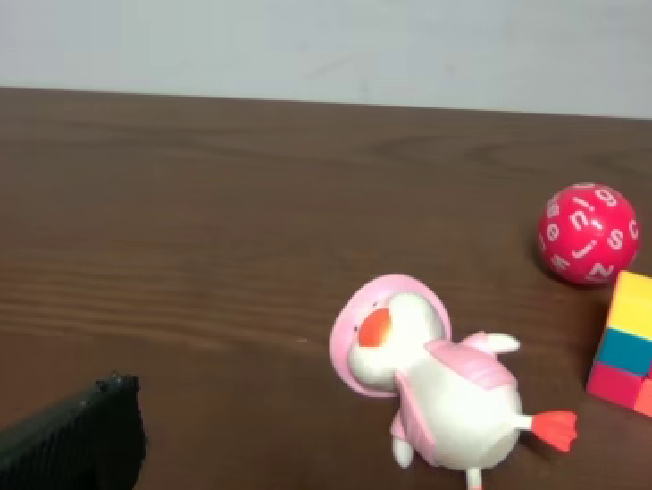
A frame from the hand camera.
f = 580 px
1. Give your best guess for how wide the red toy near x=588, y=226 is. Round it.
About 6 cm.
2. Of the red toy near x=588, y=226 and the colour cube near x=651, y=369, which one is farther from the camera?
The red toy.
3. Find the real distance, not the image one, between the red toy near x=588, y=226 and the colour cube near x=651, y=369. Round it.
About 9 cm.
